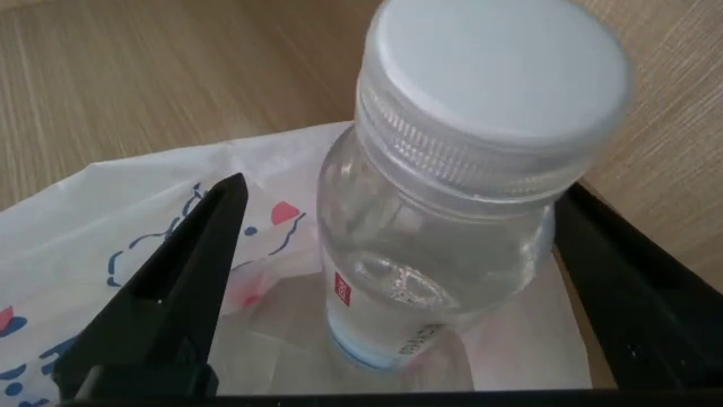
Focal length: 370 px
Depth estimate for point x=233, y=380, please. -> I'd estimate 189mm.
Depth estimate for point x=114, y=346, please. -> I'd estimate 64mm.
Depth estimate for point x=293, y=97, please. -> I'd estimate 282mm.
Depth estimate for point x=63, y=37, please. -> I'd estimate 303mm.
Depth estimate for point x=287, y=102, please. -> I'd estimate 280mm.
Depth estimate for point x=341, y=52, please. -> I'd estimate 309mm.
